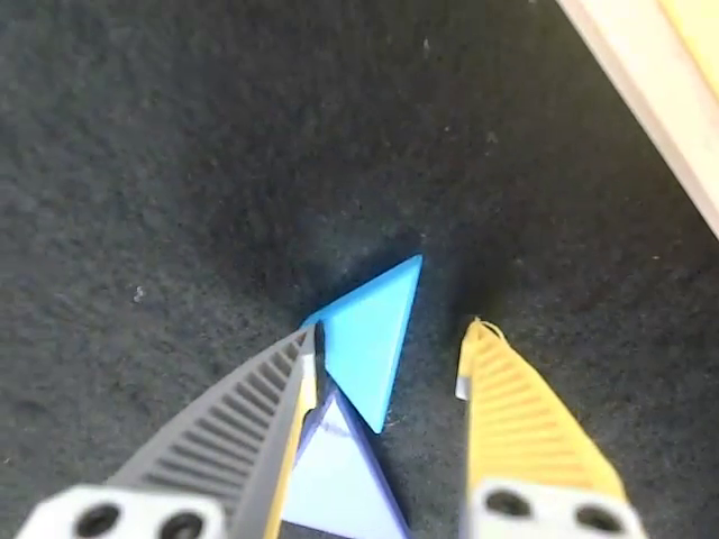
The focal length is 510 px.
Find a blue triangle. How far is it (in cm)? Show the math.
Position in the image: (365, 338)
Endpoints: (303, 322), (403, 345)
Size in pixels = sqrt((403 - 303)^2 + (345 - 322)^2) = 103 px
Physical size: about 2.3 cm
Distance = focal length * physical size / size in pixels = 510 * 2.3 / 103 = 11.4 cm
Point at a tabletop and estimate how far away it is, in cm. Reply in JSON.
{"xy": [169, 134], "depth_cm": 9.9}
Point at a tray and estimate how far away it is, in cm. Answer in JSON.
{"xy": [646, 91], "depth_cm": 9.3}
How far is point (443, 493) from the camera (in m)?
0.146
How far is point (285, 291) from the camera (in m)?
0.114
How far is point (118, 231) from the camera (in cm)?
10.7
